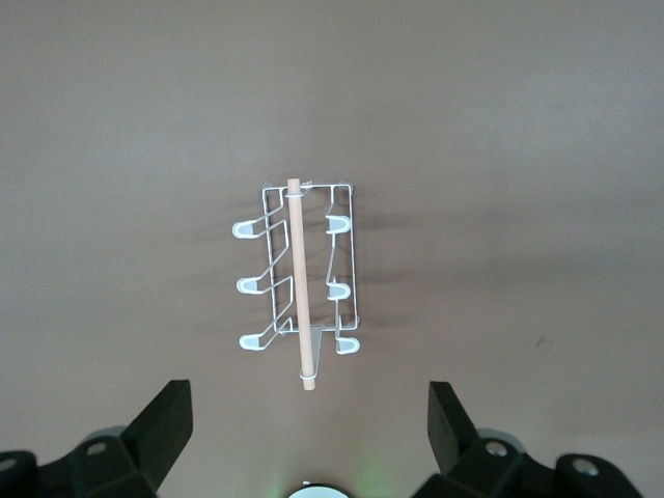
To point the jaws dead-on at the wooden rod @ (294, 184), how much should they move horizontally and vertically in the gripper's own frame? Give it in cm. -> Go 3.4 cm left and 11.3 cm up.
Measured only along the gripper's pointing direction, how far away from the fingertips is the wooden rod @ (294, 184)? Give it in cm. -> Looks like 27.9 cm.
